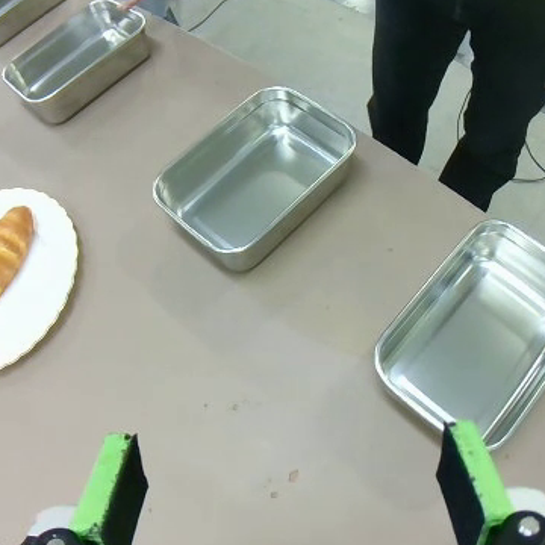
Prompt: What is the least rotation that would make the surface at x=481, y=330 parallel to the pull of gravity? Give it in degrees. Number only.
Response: 89

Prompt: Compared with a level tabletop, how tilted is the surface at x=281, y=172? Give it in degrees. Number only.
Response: 3

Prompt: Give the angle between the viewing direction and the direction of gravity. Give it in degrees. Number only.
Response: 27

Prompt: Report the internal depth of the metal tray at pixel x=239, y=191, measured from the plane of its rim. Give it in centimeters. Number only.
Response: 5

